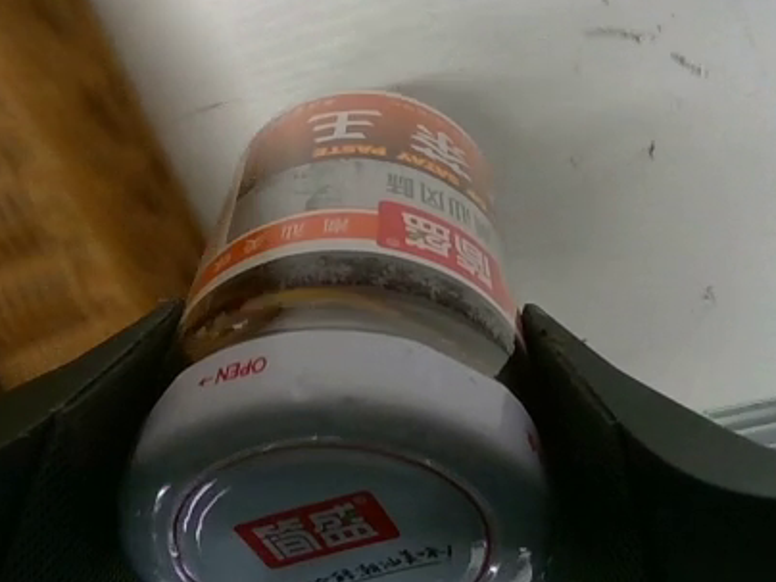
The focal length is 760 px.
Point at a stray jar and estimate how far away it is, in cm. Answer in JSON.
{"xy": [337, 494], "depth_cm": 8.9}
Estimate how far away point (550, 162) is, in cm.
21.8
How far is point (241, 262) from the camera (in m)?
0.114
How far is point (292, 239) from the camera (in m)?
0.113
